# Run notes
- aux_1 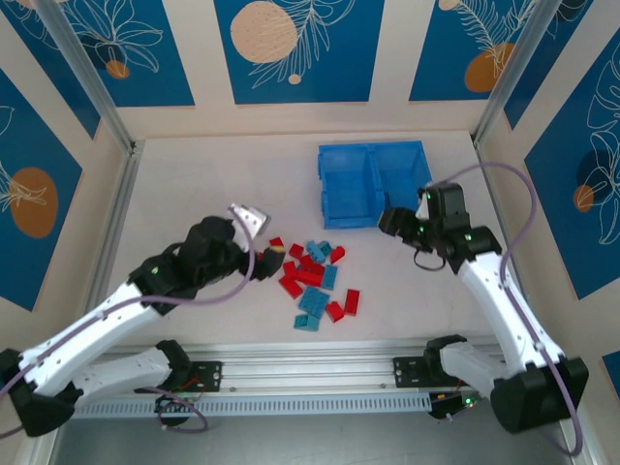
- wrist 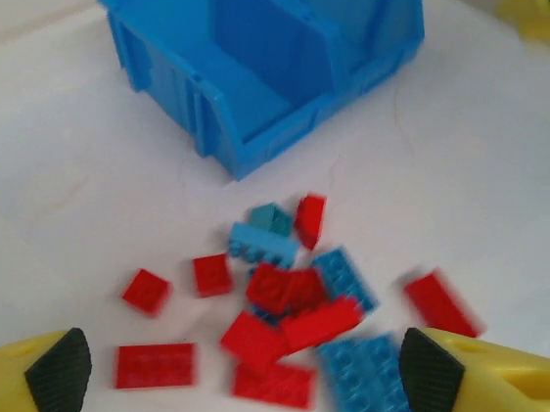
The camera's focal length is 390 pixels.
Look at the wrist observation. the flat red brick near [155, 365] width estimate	3.1 cm
